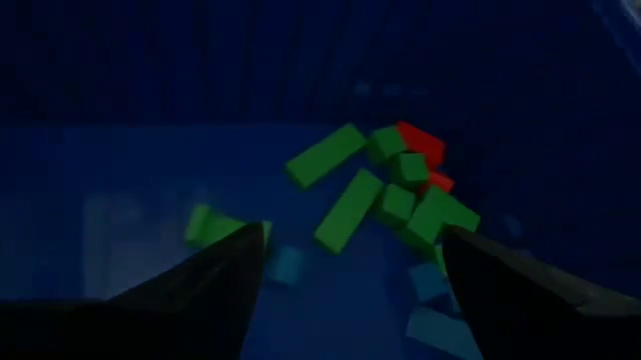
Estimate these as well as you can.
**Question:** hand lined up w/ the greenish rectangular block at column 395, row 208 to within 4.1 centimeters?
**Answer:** No

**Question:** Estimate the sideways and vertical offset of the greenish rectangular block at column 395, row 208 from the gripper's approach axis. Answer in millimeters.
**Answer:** It's 56 millimeters right and 73 millimeters down.

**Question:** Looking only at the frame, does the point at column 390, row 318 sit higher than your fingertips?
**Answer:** No.

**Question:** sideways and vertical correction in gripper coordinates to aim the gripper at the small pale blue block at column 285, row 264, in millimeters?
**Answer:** You'd move 40 millimeters left and 102 millimeters down.

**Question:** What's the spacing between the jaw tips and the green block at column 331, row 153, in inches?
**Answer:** 8.3 inches.

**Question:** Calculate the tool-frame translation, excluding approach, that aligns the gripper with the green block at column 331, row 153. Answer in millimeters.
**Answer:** It's 2 millimeters left and 30 millimeters down.

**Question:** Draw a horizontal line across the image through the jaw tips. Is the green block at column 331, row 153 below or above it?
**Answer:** The green block at column 331, row 153 appears above the jaw tips in the image.

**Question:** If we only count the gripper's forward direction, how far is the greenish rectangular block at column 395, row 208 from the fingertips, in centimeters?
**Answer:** About 17.6 centimeters, forward only.

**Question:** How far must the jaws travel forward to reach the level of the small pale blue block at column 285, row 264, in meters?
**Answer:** 0.130 meters in the pointing direction.

